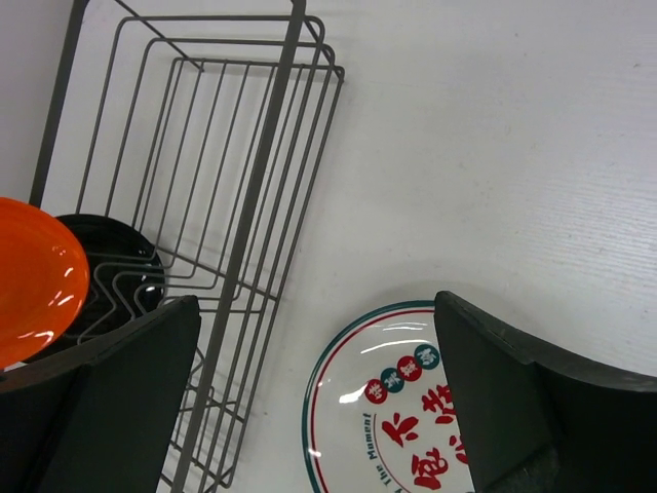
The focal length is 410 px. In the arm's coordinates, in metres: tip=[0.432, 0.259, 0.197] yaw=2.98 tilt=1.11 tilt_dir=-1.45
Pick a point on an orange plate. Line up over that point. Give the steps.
Orange plate: at (44, 267)
Where the gripper would land: (428, 307)
Offset right in the image ≈ -0.281 m
Offset up in the image ≈ 0.035 m
Image right, in the arm's axes = (cos(yaw), sin(yaw)) = (cos(2.98), sin(2.98)) = (-0.987, 0.161)
Image up, in the arm's axes = (-sin(yaw), cos(yaw)) = (-0.161, -0.987)
Move = offset right × image right + offset up × image up = -0.281 × (-0.987, 0.161) + 0.035 × (-0.161, -0.987) = (0.272, -0.080) m
Goal = tip + move = (0.432, 0.259) + (0.272, -0.080) = (0.704, 0.179) m
Length of the move = √(0.272² + (-0.080)²) = 0.284 m
Lined up before the move (within 0.02 m)? 0.284 ≥ 0.02, so no
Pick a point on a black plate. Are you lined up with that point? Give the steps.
Black plate: at (108, 240)
Where the gripper would land: (428, 307)
Offset right in the image ≈ -0.284 m
Offset up in the image ≈ 0.066 m
Image right, in the arm's axes = (cos(yaw), sin(yaw)) = (cos(2.98), sin(2.98)) = (-0.987, 0.161)
Image up, in the arm's axes = (-sin(yaw), cos(yaw)) = (-0.161, -0.987)
Move = offset right × image right + offset up × image up = -0.284 × (-0.987, 0.161) + 0.066 × (-0.161, -0.987) = (0.270, -0.111) m
Goal = tip + move = (0.432, 0.259) + (0.270, -0.111) = (0.702, 0.148) m
Length of the move = √(0.270² + (-0.111)²) = 0.292 m
Lined up (within 0.02 m)? 0.292 ≥ 0.02, so no
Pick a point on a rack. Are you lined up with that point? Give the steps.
Rack: at (188, 125)
Where the gripper would land: (428, 307)
Offset right in the image ≈ -0.248 m
Offset up in the image ≈ 0.195 m
Image right, in the arm's axes = (cos(yaw), sin(yaw)) = (cos(2.98), sin(2.98)) = (-0.987, 0.161)
Image up, in the arm's axes = (-sin(yaw), cos(yaw)) = (-0.161, -0.987)
Move = offset right × image right + offset up × image up = -0.248 × (-0.987, 0.161) + 0.195 × (-0.161, -0.987) = (0.213, -0.232) m
Goal = tip + move = (0.432, 0.259) + (0.213, -0.232) = (0.645, 0.027) m
Length of the move = √(0.213² + (-0.232)²) = 0.315 m
Lined up (within 0.02 m)? 0.315 ≥ 0.02, so no
